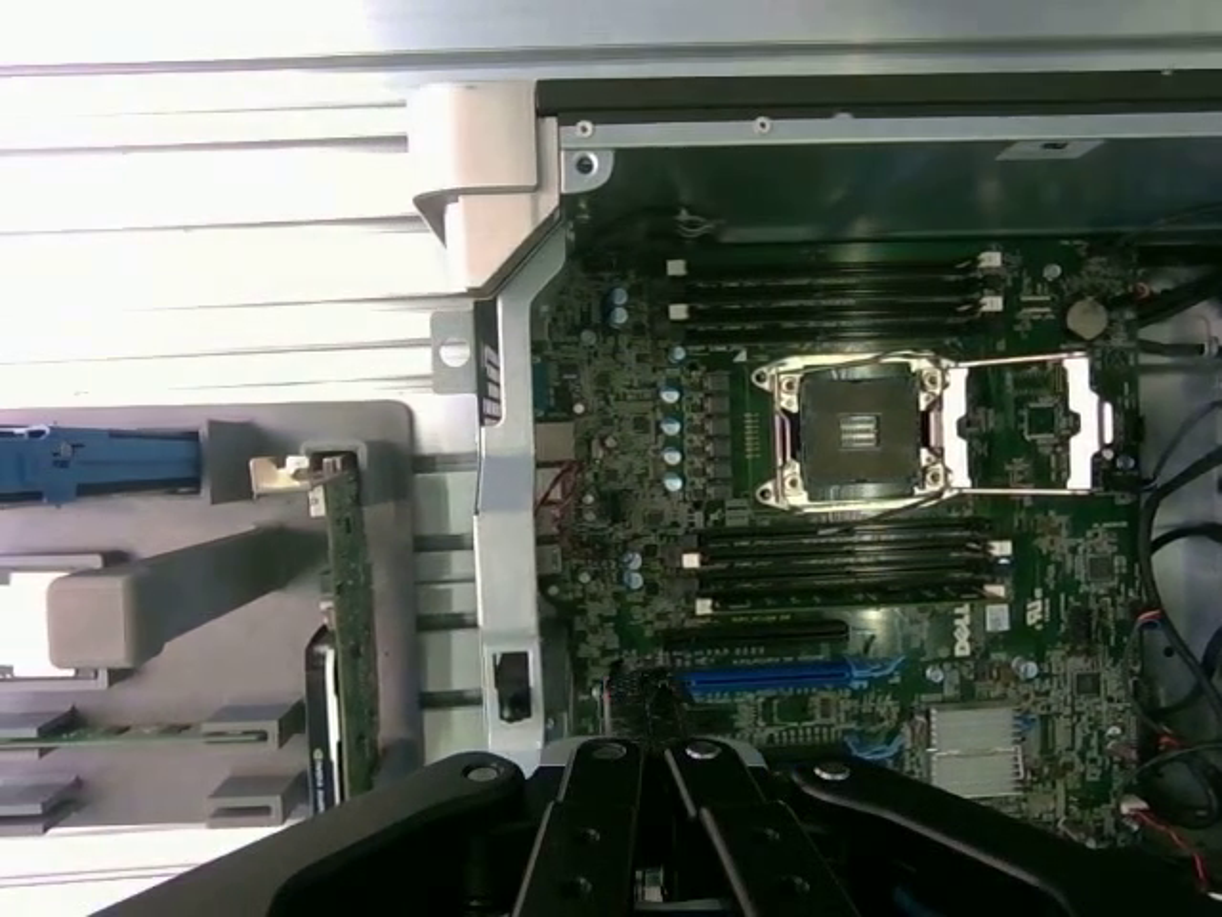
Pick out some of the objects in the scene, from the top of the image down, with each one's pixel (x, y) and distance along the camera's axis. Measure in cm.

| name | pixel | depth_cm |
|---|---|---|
| black cable | [1167, 304] | 37.9 |
| green circuit board | [653, 436] | 35.9 |
| black cable | [1211, 459] | 33.0 |
| blue plastic part | [39, 465] | 23.0 |
| green circuit board | [335, 493] | 29.8 |
| black cable | [1211, 656] | 36.1 |
| blue plastic part | [841, 673] | 36.0 |
| black cable | [1152, 717] | 37.3 |
| green circuit board | [75, 734] | 35.2 |
| blue plastic part | [858, 747] | 36.1 |

